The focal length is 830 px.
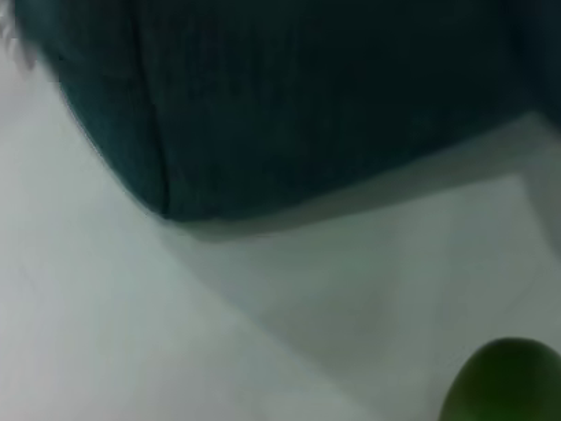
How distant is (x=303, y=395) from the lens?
0.249m

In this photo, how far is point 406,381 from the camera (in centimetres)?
24.8

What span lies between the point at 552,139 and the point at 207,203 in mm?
117

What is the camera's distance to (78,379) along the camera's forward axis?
10.22 inches

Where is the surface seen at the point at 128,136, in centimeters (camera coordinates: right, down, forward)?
(-4.2, -2.0, 23.5)

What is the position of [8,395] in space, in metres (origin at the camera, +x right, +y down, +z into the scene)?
(-0.083, 0.057, 0.260)

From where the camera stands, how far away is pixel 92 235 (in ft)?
0.915

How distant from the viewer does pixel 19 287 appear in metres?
0.274

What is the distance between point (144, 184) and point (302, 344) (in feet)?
0.225

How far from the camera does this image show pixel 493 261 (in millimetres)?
261

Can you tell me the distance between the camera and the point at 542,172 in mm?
272

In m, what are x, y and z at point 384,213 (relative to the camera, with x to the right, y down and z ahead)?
(0.034, 0.001, 0.271)

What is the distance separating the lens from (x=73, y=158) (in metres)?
0.293

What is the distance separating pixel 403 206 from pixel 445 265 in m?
0.024

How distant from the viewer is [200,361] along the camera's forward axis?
25.7 cm

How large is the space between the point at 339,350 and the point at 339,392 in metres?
0.013

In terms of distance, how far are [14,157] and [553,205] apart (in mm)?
183

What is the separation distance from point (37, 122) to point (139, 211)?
51mm
